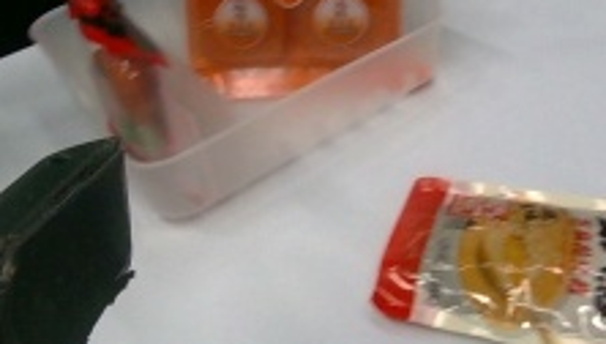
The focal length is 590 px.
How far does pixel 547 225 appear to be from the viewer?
276mm

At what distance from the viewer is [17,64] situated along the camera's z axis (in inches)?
20.67

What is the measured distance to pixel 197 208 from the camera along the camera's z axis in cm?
33.5

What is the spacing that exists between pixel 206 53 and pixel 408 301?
233 mm

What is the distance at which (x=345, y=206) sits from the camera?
13.01 inches

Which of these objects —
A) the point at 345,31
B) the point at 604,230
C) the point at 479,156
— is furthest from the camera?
the point at 345,31

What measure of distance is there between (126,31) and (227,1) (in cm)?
11.0

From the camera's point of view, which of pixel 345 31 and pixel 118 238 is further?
pixel 345 31

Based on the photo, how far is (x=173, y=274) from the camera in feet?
1.022

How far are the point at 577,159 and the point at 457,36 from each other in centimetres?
15.7

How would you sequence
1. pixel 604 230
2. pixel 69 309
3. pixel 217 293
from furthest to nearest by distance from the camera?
pixel 217 293 > pixel 604 230 > pixel 69 309

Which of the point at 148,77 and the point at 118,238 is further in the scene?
the point at 148,77

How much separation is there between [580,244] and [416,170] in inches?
4.11

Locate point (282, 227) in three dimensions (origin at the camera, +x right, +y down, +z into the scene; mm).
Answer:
(-11, 30, 324)

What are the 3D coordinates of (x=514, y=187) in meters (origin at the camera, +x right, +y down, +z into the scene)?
(0.115, 0.008, 0.321)

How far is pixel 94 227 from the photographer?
0.267 ft

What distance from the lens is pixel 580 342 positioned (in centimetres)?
23.8

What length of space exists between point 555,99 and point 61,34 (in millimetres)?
316

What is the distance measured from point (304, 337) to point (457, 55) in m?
0.250

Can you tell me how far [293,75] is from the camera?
16.32 inches

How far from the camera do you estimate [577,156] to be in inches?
13.01

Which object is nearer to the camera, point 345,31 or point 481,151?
point 481,151

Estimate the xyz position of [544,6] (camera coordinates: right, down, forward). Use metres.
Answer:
(0.191, -0.131, 0.460)
